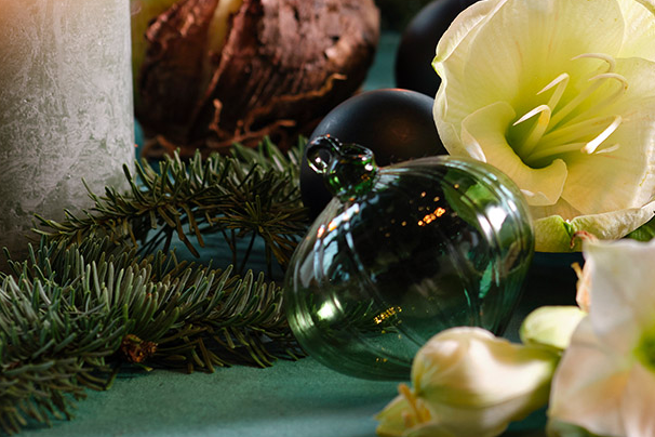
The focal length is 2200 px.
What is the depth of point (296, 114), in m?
0.826
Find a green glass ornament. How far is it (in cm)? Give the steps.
Position in the image: (404, 259)
Edge pixels: (290, 323), (518, 191)
Apparent size = sqrt((518 - 290)**2 + (323 - 191)**2) = 263 px
True size ~ 7.6 cm
Depth = focal length * true size / apparent size = 2200 * 7.6 / 263 = 63.6 cm
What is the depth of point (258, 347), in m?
0.678
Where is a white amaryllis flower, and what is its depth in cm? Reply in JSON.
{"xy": [575, 101], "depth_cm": 68.6}
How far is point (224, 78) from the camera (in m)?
0.809
